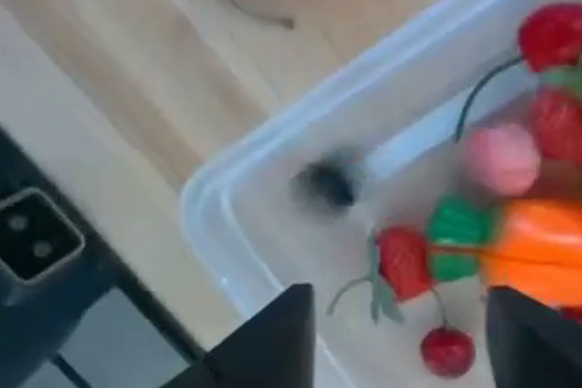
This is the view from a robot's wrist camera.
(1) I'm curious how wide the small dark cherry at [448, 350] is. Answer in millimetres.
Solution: approx. 24mm
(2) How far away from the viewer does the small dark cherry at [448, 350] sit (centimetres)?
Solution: approx. 25.8cm
